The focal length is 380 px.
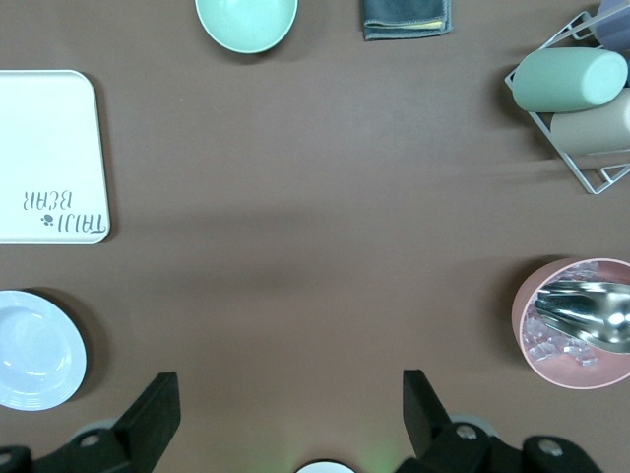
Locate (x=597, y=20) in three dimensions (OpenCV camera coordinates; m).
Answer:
(0.346, -0.269, 0.468)

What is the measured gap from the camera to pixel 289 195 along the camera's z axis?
60.0 centimetres

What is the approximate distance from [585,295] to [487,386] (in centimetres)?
22.3

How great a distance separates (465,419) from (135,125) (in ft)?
2.428

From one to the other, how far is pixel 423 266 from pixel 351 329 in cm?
15.9

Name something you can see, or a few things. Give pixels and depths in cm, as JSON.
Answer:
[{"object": "plate", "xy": [33, 351], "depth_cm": 65.7}]

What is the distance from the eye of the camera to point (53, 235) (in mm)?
623

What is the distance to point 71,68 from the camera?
0.572 metres

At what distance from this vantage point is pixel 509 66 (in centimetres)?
55.0

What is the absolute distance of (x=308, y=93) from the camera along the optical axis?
0.568 m

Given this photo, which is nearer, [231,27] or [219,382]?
[231,27]

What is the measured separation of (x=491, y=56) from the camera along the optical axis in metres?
0.549

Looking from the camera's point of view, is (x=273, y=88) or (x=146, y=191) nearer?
(x=273, y=88)

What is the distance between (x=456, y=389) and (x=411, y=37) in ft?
1.882

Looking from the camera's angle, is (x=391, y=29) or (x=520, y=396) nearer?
(x=391, y=29)

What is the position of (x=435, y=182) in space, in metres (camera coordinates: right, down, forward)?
(0.182, -0.085, 0.588)

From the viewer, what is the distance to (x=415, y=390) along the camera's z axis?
0.130 metres

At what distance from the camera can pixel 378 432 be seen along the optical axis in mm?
681
